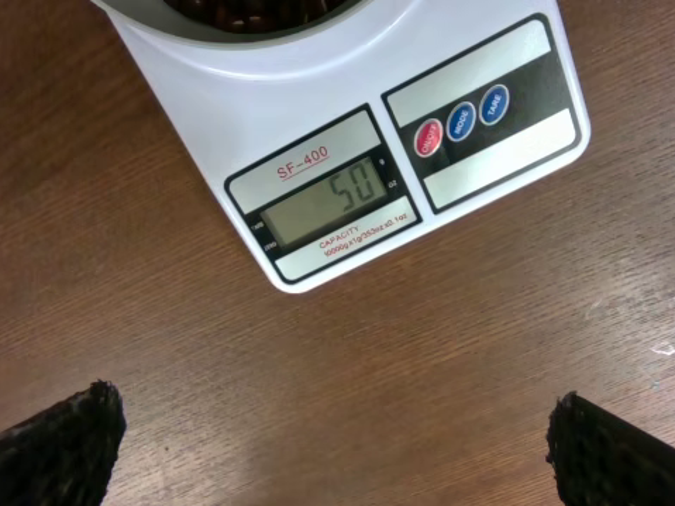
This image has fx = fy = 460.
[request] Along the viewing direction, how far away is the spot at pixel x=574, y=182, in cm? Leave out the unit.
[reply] 20.9
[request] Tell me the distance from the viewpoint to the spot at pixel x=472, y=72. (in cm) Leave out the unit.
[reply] 17.8
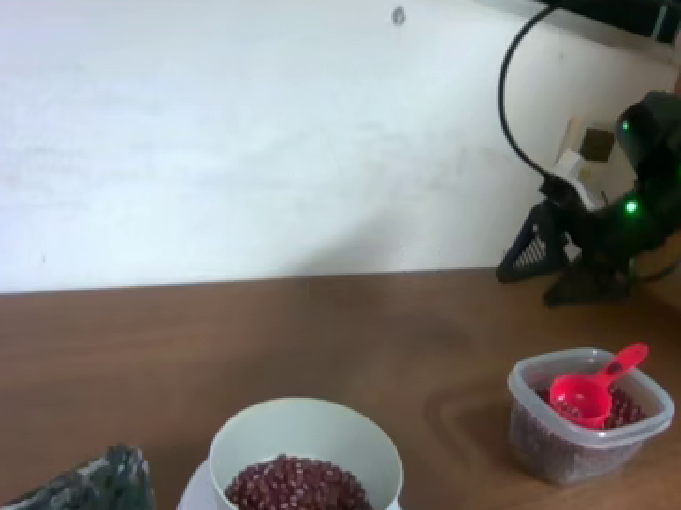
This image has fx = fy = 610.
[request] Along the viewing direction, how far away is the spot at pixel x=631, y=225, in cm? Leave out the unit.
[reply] 51.6
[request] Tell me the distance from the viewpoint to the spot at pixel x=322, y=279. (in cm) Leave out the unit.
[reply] 79.9
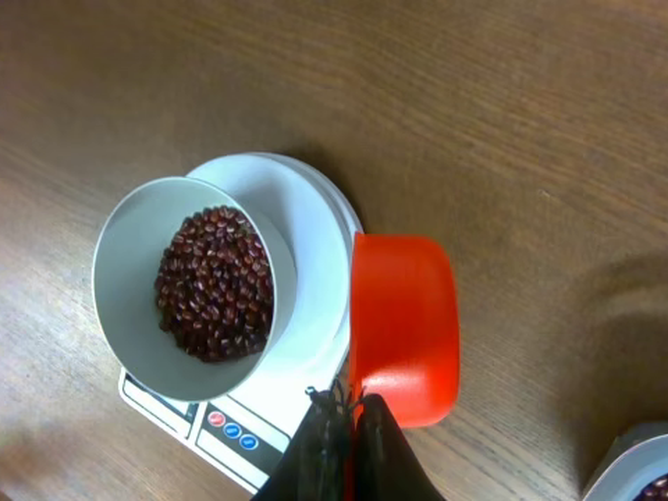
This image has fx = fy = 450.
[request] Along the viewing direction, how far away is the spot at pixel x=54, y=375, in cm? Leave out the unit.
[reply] 40.7
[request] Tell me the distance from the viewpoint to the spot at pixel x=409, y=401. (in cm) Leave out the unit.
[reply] 10.5
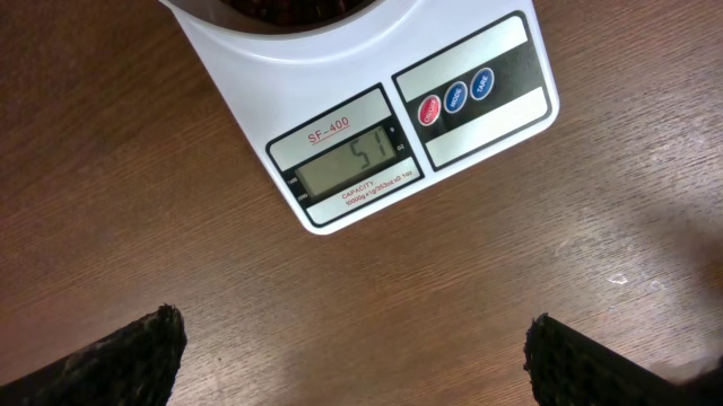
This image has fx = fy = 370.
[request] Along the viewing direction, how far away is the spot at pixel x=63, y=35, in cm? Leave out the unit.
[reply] 19.8
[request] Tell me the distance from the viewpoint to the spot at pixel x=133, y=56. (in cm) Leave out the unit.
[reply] 20.1
